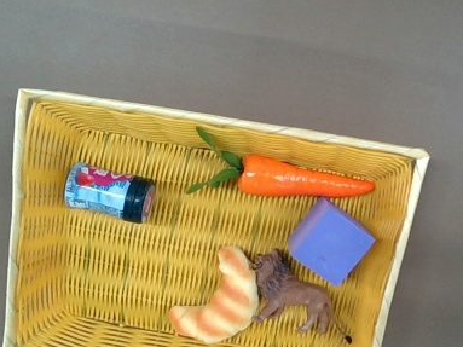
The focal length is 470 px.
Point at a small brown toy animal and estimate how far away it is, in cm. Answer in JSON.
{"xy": [281, 288], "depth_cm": 49.9}
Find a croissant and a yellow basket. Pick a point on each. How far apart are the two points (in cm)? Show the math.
Croissant: pixel (213, 322), depth ≈ 50.0 cm
Yellow basket: pixel (96, 279), depth ≈ 52.8 cm
Difference in the image plane ≈ 14.4 cm
Depth difference = 52.8 - 50.0 = 2.8 cm
Straight-line distance = sqrt(difference in the image plane^2 + depth difference^2) = sqrt(14.4^2 + 2.8^2) = 14.7 cm
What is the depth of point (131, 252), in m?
0.522
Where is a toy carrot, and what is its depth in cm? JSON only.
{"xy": [267, 177], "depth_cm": 47.3}
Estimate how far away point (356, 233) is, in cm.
45.9
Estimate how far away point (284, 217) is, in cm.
51.5
